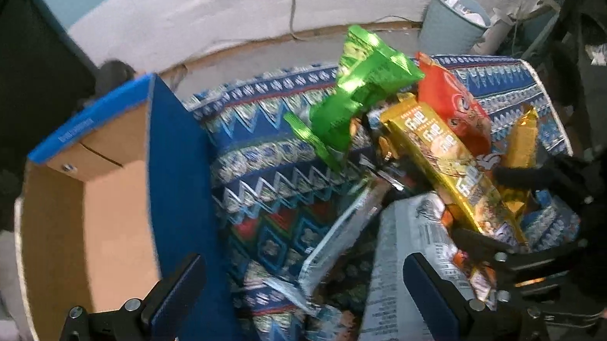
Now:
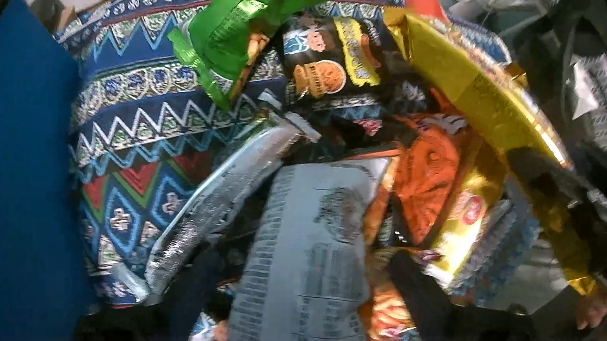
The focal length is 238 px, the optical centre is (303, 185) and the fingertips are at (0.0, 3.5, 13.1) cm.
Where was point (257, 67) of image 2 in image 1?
[352, 138]
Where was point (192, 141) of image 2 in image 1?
[319, 194]
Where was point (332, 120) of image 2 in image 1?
[407, 172]
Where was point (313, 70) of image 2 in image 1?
[392, 139]
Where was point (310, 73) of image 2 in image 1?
[390, 142]
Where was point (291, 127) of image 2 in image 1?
[384, 181]
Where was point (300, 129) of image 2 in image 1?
[389, 182]
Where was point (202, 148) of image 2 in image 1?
[326, 199]
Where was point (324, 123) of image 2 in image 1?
[402, 174]
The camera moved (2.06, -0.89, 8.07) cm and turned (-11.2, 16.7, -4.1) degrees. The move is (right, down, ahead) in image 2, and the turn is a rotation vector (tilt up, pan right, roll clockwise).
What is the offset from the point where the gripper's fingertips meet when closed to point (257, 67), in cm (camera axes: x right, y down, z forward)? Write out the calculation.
Same point in image 1: (352, 138)
Lens distortion: too large to triangulate
Depth ≈ 15.8 cm
Right of the camera ≈ -3.4 cm
Down from the camera ≈ -8.8 cm
Offset = (right, down, depth) − fingertips = (-3.4, -8.8, 15.8) − (0.0, 3.5, 13.1) = (-3.4, -12.3, 2.7) cm
Would closing now pinch that exact spot? no
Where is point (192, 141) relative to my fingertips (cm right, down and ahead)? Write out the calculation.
Same point in image 1: (319, 194)
Lens distortion: too large to triangulate
Depth ≈ 13.7 cm
Right of the camera ≈ -7.0 cm
Down from the camera ≈ -2.8 cm
Offset = (right, down, depth) − fingertips = (-7.0, -2.8, 13.7) − (0.0, 3.5, 13.1) = (-7.0, -6.3, 0.6) cm
Would closing now pinch that exact spot? no
